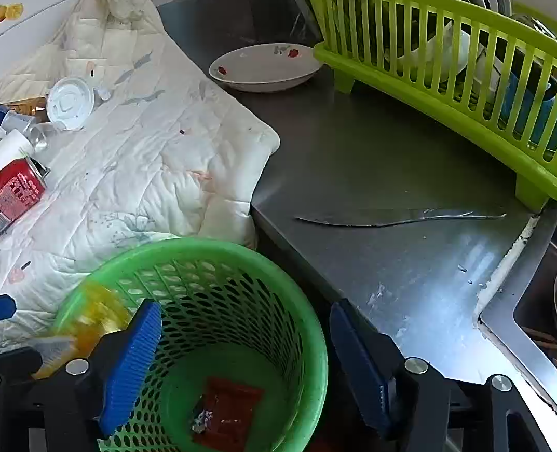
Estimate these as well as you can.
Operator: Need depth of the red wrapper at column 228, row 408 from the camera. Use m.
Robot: ~0.41m.
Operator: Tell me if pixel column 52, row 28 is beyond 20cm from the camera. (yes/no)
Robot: Yes.
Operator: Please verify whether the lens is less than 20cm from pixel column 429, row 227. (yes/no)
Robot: No.
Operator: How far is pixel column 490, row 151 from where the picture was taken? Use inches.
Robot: ~11in.
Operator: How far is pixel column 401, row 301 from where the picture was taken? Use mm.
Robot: ~228mm.
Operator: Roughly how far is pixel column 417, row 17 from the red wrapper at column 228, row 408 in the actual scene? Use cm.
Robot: ~56cm.
